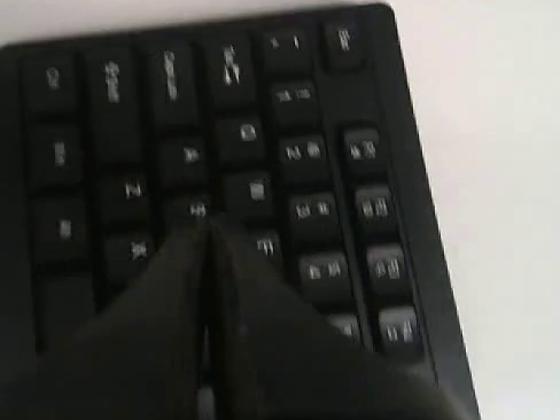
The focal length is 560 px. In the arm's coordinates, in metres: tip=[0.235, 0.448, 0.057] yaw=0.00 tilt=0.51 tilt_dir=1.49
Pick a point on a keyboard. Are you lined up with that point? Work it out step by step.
Keyboard: pixel (272, 121)
Spot straight below the gripper: (192, 261)
Gap right in the picture: about 0.024 m
Gap up in the picture: about 0.045 m
Picture right, in the arm's axes = (cos(yaw), sin(yaw)) = (cos(0.00), sin(0.00)) = (1.000, 0.000)
Picture up, in the arm's axes = (-sin(yaw), cos(yaw)) = (0.000, 1.000)
Move = gap right * picture right + gap up * picture up = 0.024 * (1.000, 0.000) + 0.045 * (0.000, 1.000) = (0.024, 0.045) m
Target = tip + move = (0.235, 0.448) + (0.024, 0.045) = (0.259, 0.493) m
Distance to move = sqrt(0.024^2 + 0.045^2) = 0.051 m
Lined up (within 0.02 m)? 0.051 >= 0.02, so no
